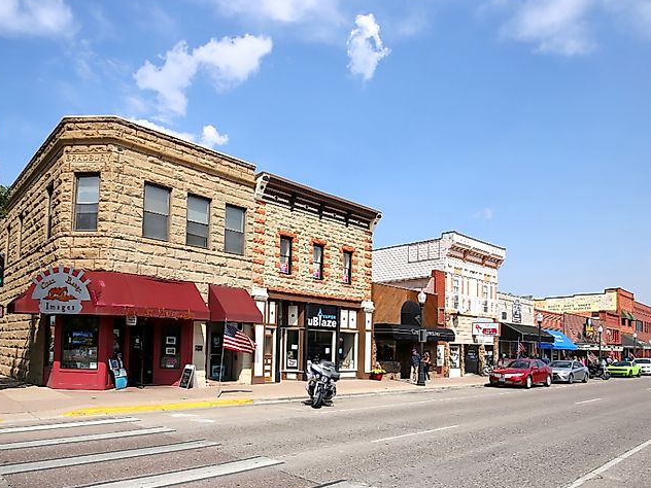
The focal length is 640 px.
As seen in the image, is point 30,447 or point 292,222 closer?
point 30,447

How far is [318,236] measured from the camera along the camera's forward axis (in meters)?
28.5

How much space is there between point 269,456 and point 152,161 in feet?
45.9

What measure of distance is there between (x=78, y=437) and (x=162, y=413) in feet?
14.5

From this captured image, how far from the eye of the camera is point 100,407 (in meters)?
15.7

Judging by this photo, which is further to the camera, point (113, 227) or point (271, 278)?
point (271, 278)

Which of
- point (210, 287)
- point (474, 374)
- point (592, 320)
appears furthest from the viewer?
point (592, 320)

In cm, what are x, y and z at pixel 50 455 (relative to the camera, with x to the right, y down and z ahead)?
(-408, 314, 947)

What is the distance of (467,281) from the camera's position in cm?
4008

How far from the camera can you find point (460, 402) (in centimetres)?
2162

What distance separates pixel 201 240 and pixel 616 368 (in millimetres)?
41088

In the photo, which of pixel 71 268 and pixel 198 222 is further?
pixel 198 222

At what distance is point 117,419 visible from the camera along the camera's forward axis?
14236 mm

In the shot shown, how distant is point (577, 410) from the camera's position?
19.8 metres

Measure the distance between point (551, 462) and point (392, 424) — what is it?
4569 mm

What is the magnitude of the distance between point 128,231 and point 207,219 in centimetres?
359

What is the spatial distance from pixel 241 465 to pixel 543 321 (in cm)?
4834

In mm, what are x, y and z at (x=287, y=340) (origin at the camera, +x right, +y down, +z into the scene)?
(-1587, 4053, 27081)

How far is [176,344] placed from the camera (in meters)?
22.0

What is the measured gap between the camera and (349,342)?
30.3 metres

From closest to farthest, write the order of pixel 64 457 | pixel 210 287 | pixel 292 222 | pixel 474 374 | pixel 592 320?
pixel 64 457 → pixel 210 287 → pixel 292 222 → pixel 474 374 → pixel 592 320

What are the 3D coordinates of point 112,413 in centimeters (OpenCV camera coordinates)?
(-510, 406, 1533)

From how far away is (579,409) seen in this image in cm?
2021
